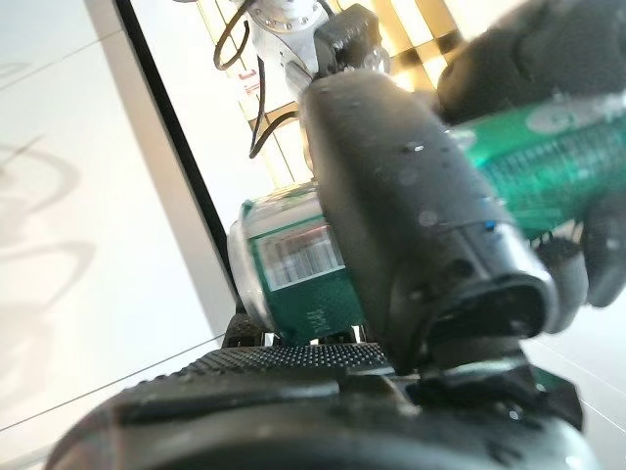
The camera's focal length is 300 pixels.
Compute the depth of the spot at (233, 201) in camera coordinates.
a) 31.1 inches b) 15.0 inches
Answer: b
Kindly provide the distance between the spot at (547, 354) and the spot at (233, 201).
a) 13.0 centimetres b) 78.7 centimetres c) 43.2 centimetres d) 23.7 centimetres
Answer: c
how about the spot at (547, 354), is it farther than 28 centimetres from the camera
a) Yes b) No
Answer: a
